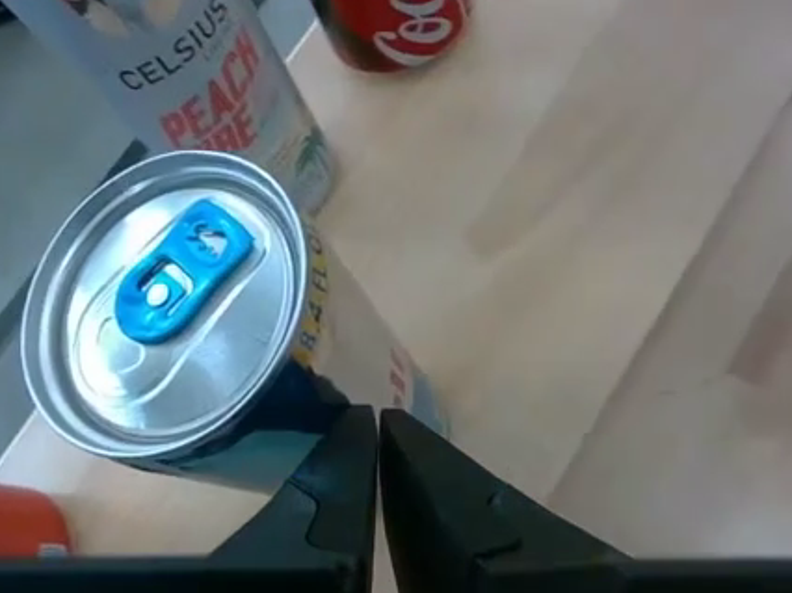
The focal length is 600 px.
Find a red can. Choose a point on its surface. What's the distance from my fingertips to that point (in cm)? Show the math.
Where the fingertips would meet: pixel (377, 432), depth ≈ 11.0 cm
Red can: pixel (393, 25), depth ≈ 23.1 cm
Forward = object depth - fingertip depth = 23.1 - 11.0 = 12.1 cm
Right of the fingertips ≈ 1.8 cm
Down from the fingertips ≈ -13.6 cm
Straight-line distance = √(forward² + right² + down²) = √(12.1² + 1.8² + (-13.6)²) = 18.3 cm
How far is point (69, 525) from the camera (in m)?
0.240
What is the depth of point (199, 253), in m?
0.096
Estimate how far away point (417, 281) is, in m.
0.226
